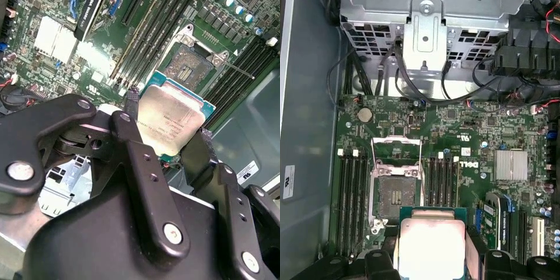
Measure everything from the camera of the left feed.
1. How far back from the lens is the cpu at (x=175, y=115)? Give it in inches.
5.6 inches
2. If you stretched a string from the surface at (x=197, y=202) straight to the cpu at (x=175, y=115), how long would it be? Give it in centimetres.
6.5 centimetres
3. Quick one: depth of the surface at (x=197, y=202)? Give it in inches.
3.6 inches
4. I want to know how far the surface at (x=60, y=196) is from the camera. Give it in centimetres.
33.5 centimetres
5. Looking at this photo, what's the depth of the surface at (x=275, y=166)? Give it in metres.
0.215 metres
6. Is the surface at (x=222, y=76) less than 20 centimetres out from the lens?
No
